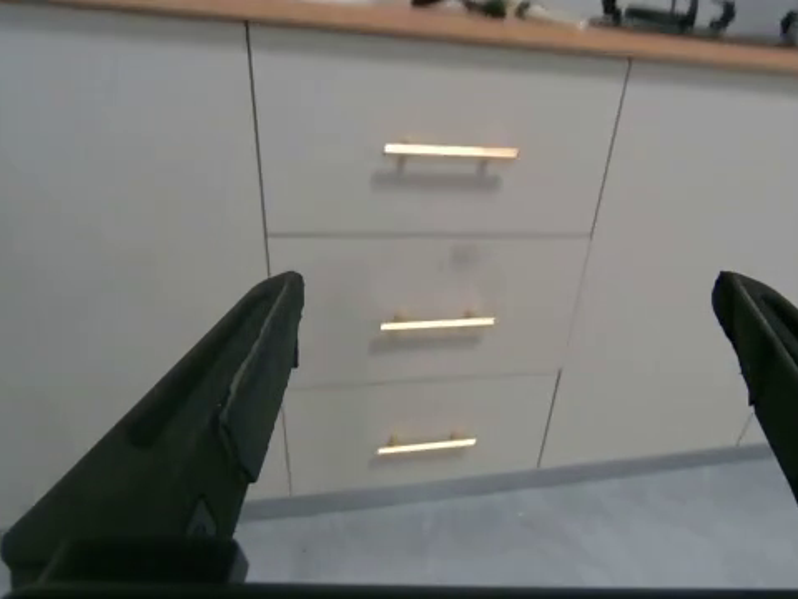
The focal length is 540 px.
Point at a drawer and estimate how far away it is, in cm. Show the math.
Pixel: (358, 92)
Edge pixels: (260, 129), (612, 129)
Size in pixels = 612 - 260 = 352 px
Physical size ≈ 41.3 cm
Distance = focal length × physical size / size in pixels = 540 × 41.3 / 352 = 63.4 cm
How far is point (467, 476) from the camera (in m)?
0.962
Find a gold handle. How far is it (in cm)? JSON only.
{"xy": [458, 441], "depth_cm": 89.4}
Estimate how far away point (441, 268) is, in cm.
71.7
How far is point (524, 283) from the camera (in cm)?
76.4
